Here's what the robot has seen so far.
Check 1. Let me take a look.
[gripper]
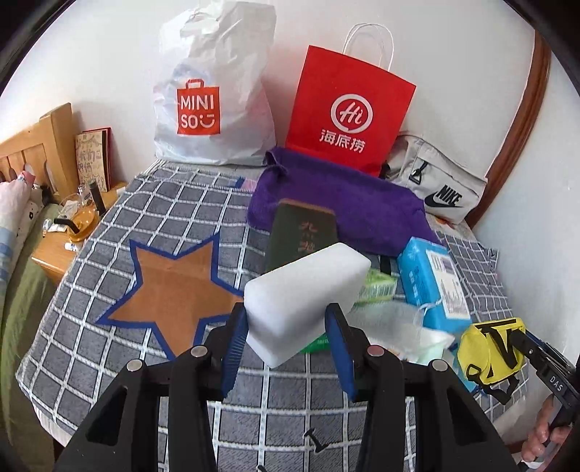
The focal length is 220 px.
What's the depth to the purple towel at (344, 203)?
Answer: ~16.1 in
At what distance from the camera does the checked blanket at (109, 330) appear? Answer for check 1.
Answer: ~6.8 in
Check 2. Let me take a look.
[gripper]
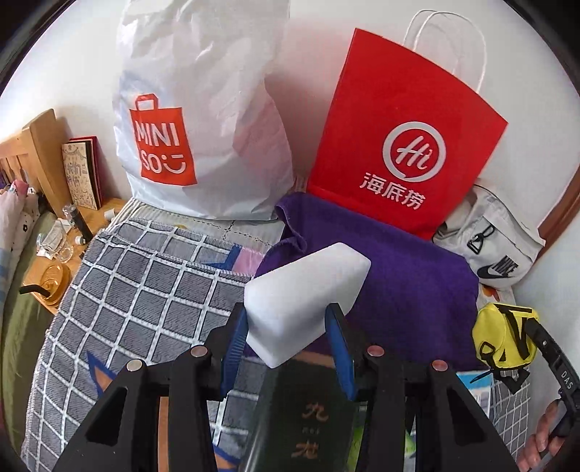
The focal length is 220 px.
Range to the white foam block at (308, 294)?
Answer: ~4.4 in
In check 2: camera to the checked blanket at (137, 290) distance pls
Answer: ~8.4 in
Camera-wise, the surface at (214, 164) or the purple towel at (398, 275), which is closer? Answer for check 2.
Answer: the surface at (214, 164)
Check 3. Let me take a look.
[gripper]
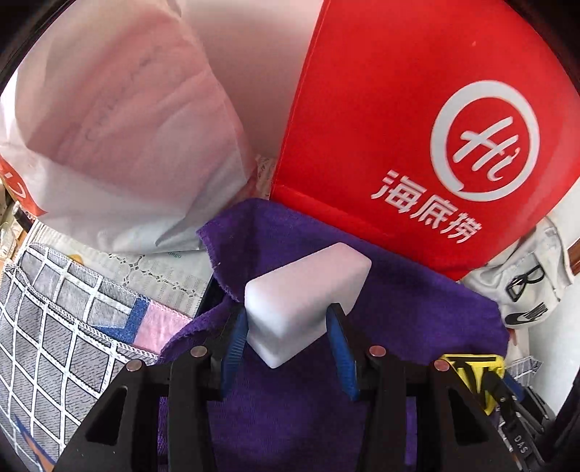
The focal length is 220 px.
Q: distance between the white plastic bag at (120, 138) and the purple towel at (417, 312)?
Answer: ~10.0 in
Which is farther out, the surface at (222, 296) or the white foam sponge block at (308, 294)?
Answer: the surface at (222, 296)
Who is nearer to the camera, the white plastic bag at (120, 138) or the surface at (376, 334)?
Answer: the white plastic bag at (120, 138)
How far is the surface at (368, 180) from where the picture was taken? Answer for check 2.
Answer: ~10.6 in
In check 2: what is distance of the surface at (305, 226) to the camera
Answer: ~12.0 in
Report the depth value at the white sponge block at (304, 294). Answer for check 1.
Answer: ~4.4 in
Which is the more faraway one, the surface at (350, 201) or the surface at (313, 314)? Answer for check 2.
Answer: the surface at (350, 201)
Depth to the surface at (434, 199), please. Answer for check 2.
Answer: ~10.2 in
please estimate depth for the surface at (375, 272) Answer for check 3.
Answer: ~7.0 in
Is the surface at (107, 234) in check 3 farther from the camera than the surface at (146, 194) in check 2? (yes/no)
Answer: no
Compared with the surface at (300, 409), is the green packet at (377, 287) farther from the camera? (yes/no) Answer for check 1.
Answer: yes
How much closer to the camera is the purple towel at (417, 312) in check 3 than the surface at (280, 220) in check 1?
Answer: 2.7 in
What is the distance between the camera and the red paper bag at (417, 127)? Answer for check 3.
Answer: ~3.5 in
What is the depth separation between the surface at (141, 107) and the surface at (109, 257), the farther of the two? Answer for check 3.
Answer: ~3.1 in
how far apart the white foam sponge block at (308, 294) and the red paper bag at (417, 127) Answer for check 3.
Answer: ~4.2 in
